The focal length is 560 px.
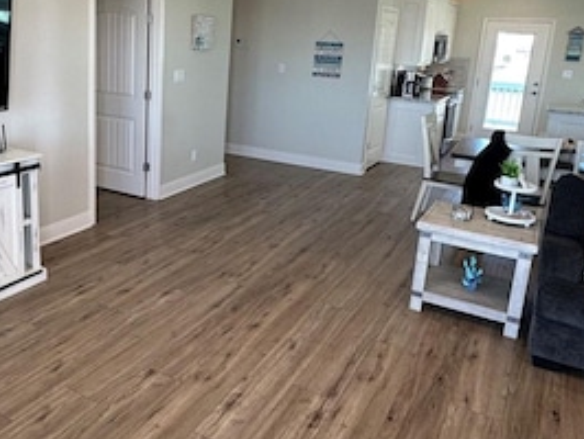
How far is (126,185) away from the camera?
552 centimetres

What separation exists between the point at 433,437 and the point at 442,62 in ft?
25.1

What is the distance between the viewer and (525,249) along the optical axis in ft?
11.4

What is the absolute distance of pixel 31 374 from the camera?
105 inches

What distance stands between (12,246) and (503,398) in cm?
284

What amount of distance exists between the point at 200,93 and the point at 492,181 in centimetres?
297

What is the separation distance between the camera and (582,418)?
118 inches

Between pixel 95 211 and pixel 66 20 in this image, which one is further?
pixel 95 211

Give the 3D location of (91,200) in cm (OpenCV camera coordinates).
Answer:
(-173, -17, 453)

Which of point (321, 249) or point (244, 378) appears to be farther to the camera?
point (321, 249)

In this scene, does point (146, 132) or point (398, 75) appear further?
point (398, 75)

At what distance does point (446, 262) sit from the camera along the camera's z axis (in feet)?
14.4

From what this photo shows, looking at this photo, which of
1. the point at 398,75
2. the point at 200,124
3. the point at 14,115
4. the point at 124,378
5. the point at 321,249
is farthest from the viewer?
the point at 398,75

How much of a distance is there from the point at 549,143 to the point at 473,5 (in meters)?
4.83

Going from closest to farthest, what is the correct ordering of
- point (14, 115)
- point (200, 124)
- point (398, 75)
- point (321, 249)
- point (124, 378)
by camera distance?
point (124, 378) → point (14, 115) → point (321, 249) → point (200, 124) → point (398, 75)

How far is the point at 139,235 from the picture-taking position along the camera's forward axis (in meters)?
4.52

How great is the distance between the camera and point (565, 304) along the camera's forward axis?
3.19m

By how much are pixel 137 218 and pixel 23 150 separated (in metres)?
1.53

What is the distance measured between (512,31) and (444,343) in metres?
7.45

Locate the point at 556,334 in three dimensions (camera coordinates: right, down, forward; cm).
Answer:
(129, 56, 326)

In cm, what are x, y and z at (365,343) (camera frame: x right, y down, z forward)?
(37, 68, 341)

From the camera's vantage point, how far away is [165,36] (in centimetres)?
491

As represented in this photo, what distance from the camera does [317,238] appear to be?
4948mm
